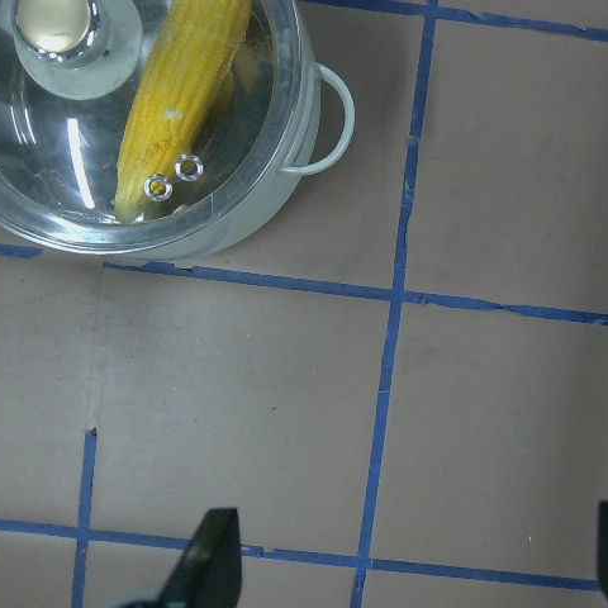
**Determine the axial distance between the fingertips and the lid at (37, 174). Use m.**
Roughly 0.252 m ahead of the tips.

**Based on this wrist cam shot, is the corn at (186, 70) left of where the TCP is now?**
yes

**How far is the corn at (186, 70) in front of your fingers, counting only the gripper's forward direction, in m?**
About 0.253 m along the axis.

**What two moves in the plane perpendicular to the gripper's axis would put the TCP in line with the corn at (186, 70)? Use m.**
It's 0.135 m to the left and 0.186 m up in the gripper's frame.

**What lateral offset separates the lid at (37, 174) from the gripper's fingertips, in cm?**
23.9 cm to the left, approximately.

